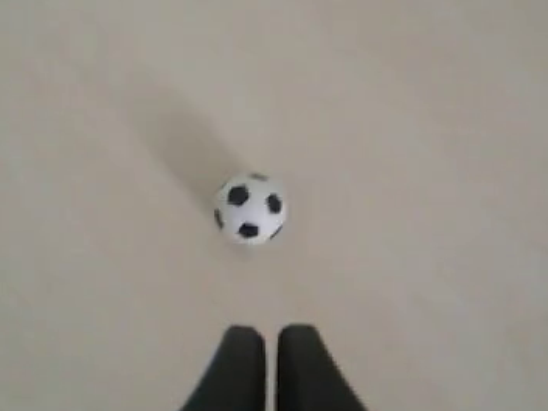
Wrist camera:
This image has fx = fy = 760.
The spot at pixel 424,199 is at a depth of 0.401 meters.
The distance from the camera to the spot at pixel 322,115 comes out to 0.423 meters.
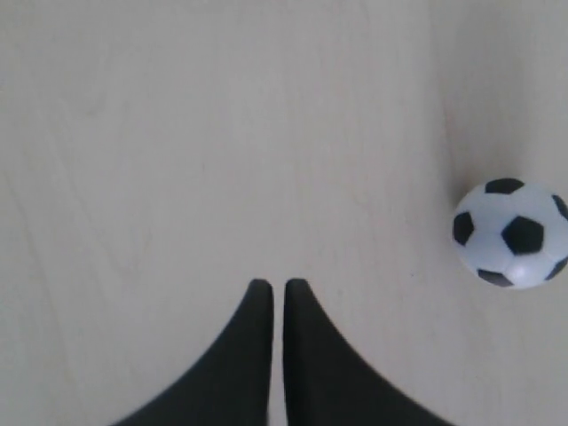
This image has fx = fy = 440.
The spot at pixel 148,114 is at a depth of 0.159 meters.
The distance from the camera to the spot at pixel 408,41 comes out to 0.152 meters.
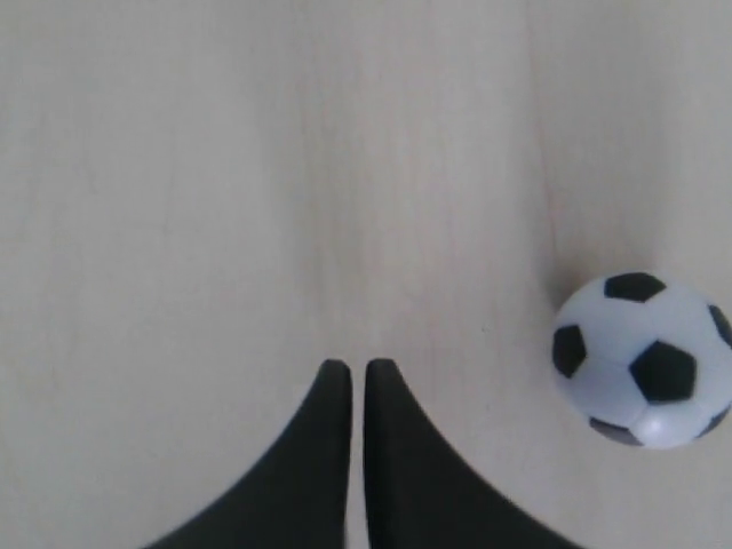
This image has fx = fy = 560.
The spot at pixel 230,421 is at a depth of 0.138 meters.
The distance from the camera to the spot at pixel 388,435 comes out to 0.087 meters.
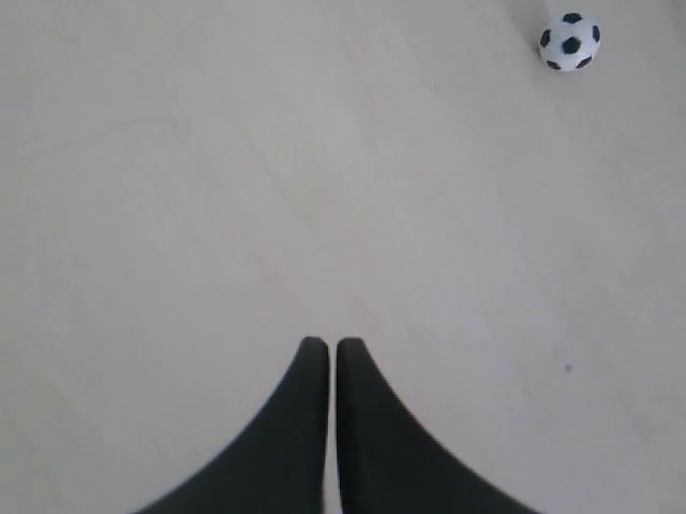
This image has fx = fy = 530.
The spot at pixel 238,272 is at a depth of 0.271 meters.
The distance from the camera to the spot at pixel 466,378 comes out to 0.302 meters.
